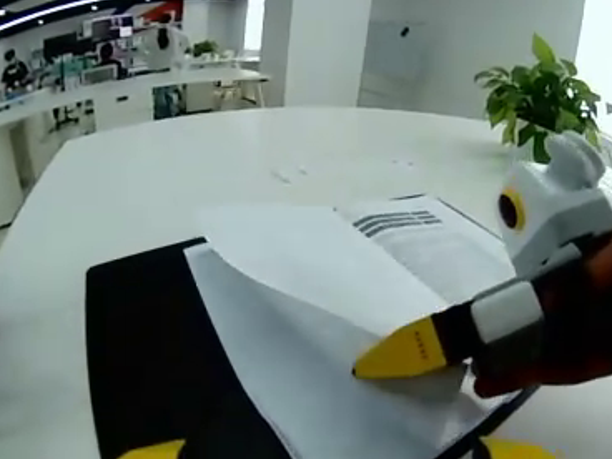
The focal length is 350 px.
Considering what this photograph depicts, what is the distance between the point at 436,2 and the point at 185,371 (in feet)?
11.47

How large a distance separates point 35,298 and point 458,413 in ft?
1.30

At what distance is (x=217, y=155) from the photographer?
25.13 inches

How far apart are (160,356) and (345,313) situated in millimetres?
152

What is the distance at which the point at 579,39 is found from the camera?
5.364 feet

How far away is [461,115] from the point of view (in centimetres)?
270.0

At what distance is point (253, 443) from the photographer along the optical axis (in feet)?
0.60

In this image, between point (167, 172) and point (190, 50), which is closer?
point (167, 172)

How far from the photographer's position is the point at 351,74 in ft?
9.59

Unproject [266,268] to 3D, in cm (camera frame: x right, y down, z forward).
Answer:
(-3.7, 3.6, 33.0)

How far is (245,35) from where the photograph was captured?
6195 millimetres

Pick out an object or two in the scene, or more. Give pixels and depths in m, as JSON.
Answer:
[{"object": "white sheet", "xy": [288, 328], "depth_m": 0.267}, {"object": "printed page", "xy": [419, 223], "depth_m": 0.426}, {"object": "open black folder", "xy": [137, 361], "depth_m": 0.228}, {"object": "white table", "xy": [130, 170], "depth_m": 0.574}]

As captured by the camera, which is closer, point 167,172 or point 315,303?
point 315,303

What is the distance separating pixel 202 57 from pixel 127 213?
5390 mm

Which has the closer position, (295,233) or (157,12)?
(295,233)

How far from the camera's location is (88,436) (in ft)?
0.55

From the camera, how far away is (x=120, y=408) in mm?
192

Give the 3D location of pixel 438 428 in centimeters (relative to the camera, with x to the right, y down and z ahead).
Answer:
(8.5, 12.6, 18.8)
